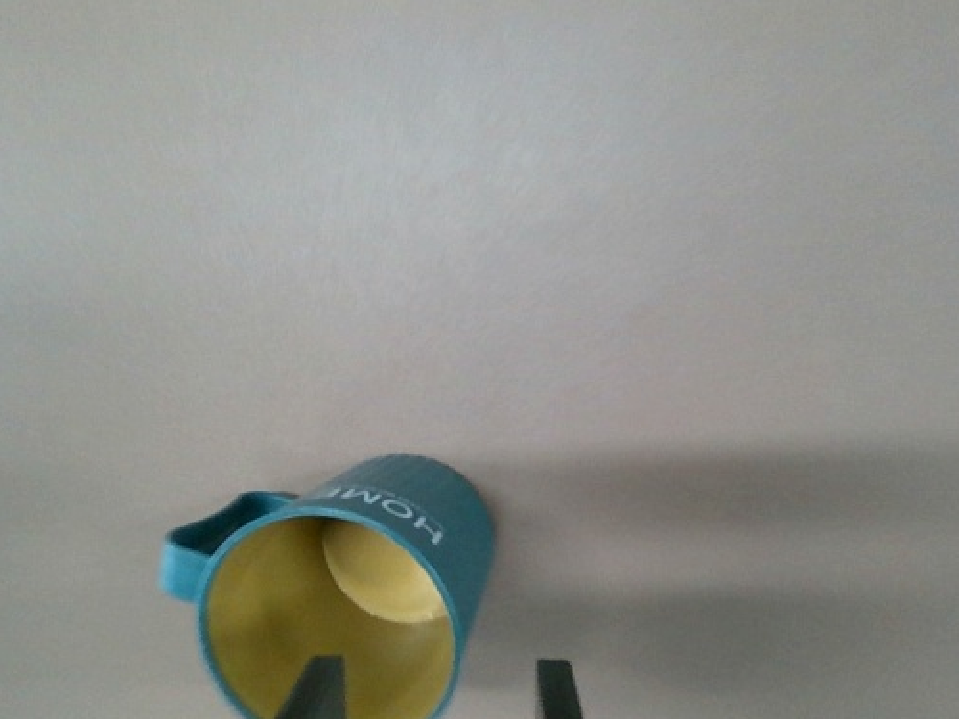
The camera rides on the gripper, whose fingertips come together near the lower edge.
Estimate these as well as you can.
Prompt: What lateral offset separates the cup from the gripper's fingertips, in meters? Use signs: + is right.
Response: -0.040

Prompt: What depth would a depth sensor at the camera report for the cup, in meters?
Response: 0.303

